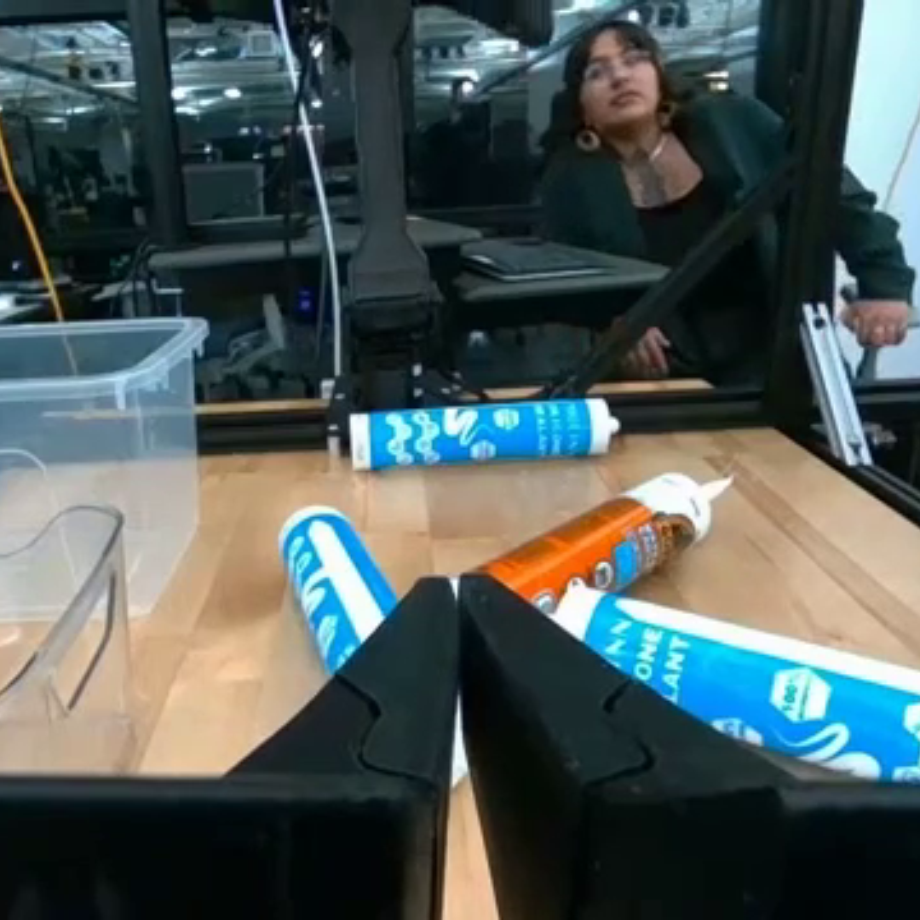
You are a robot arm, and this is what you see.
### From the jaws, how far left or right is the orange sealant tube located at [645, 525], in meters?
right: 0.145

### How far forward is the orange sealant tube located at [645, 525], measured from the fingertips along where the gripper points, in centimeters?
35.9

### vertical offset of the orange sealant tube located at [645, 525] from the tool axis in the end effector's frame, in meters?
down: 0.145

